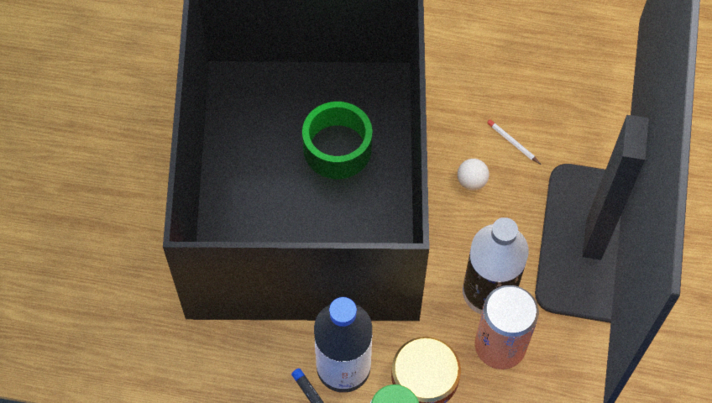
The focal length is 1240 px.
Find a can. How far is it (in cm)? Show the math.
Position in the image: (505, 327)
Edge pixels: (480, 318), (531, 335)
Size in the image = sqrt((531 - 480)**2 + (335 - 318)**2) = 54 px
Real size ~ 6.3 cm
Distance from the camera = focal length * real size / size in the image = 1240 * 6.3 / 54 = 144.7 cm
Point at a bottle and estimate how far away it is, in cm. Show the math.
Position in the image: (342, 345)
Edge pixels: (315, 345), (371, 345)
Size in the image = 371 - 315 = 56 px
Real size ~ 6.5 cm
Distance from the camera = focal length * real size / size in the image = 1240 * 6.5 / 56 = 143.9 cm
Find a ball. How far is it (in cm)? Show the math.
Position in the image: (473, 174)
Edge pixels: (458, 174), (489, 174)
Size in the image = 489 - 458 = 31 px
Real size ~ 4.1 cm
Distance from the camera = focal length * real size / size in the image = 1240 * 4.1 / 31 = 164.0 cm
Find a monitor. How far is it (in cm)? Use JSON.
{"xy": [631, 196], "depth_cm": 144.8}
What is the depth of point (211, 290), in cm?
150.5
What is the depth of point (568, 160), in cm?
169.8
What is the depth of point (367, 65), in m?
1.764
